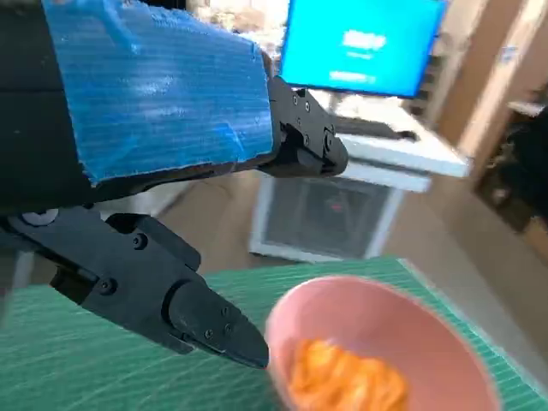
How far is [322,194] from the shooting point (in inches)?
53.98

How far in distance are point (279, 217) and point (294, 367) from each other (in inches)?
45.53

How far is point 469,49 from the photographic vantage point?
3253 mm

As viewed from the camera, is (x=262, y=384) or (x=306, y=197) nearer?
(x=262, y=384)

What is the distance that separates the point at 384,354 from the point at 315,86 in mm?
983

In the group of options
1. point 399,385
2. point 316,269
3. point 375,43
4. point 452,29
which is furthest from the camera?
point 452,29

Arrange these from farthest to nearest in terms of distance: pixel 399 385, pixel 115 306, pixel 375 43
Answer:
pixel 375 43 > pixel 399 385 > pixel 115 306

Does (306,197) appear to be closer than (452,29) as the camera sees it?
Yes

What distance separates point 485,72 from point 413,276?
3220 mm

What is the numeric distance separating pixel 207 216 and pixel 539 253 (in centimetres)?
217.8

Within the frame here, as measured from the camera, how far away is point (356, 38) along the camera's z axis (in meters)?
1.13

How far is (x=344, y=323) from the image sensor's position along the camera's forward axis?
38.6cm

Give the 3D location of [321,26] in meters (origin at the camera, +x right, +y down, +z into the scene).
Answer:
(0.156, -0.578, 1.066)

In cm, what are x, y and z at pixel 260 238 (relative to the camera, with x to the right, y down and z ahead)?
(-5.5, 13.9, 151.8)

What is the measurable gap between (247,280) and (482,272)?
1.94 m

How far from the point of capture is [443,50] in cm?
365.9

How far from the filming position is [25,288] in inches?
15.73

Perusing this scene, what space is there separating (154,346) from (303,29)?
1.01 metres

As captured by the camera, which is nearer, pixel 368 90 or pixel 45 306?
pixel 45 306

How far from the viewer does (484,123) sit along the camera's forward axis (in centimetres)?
288.8

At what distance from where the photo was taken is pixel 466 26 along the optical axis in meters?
3.42

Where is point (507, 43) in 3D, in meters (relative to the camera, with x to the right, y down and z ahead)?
(1.976, -1.387, 2.803)

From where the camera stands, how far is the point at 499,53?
286.2 cm
